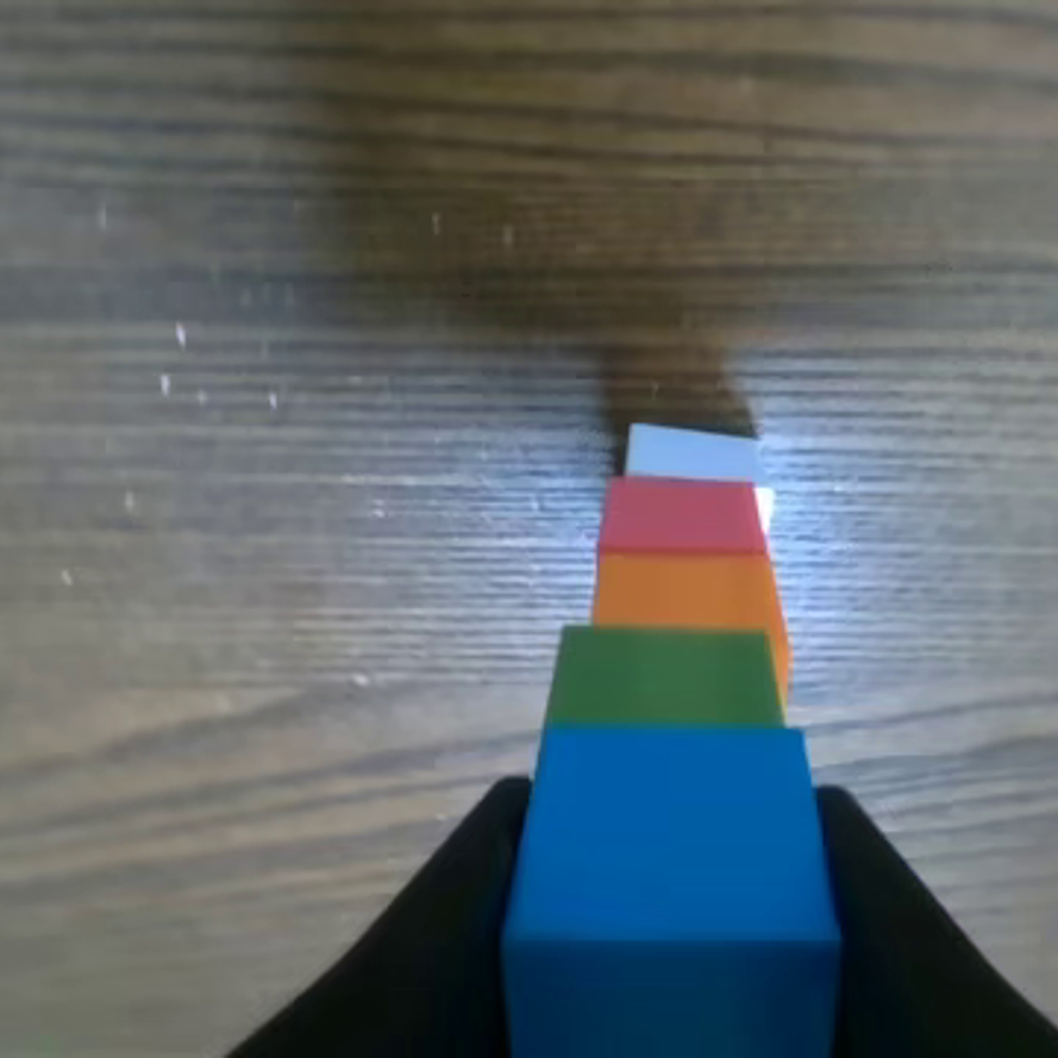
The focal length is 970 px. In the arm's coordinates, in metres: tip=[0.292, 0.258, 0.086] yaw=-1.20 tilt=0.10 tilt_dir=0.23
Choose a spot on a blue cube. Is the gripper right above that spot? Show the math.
Blue cube: at (671, 853)
Where the gripper would land: (668, 834)
Error right in the picture ≈ 0.000 m
Error up in the picture ≈ 0.009 m
Picture right, in the arm's axes = (cos(yaw), sin(yaw)) = (cos(-1.20), sin(-1.20)) = (0.362, -0.932)
Picture up, in the arm's axes = (-sin(yaw), cos(yaw)) = (0.932, 0.362)
Move = error right · picture right + error up · picture up = 0.000 · (0.362, -0.932) + 0.009 · (0.932, 0.362) = (0.008, 0.003) m
Goal = tip + move = (0.292, 0.258) + (0.008, 0.003) = (0.300, 0.261) m
Length of the move = √(0.008² + 0.003²) = 0.009 m
Lined up (within 0.02 m)? 0.009 < 0.02, so yes
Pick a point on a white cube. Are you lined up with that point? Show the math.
White cube: at (692, 456)
Where the gripper would land: (668, 834)
Error right in the picture ≈ 0.005 m
Error up in the picture ≈ 0.009 m
Picture right, in the arm's axes = (cos(yaw), sin(yaw)) = (cos(-1.20), sin(-1.20)) = (0.362, -0.932)
Picture up, in the arm's axes = (-sin(yaw), cos(yaw)) = (0.932, 0.362)
Move = error right · picture right + error up · picture up = 0.005 · (0.362, -0.932) + 0.009 · (0.932, 0.362) = (0.010, -0.001) m
Goal = tip + move = (0.292, 0.258) + (0.010, -0.001) = (0.302, 0.257) m
Length of the move = √(0.010² + (-0.001)²) = 0.010 m
Lined up (within 0.02 m)? 0.010 < 0.02, so yes
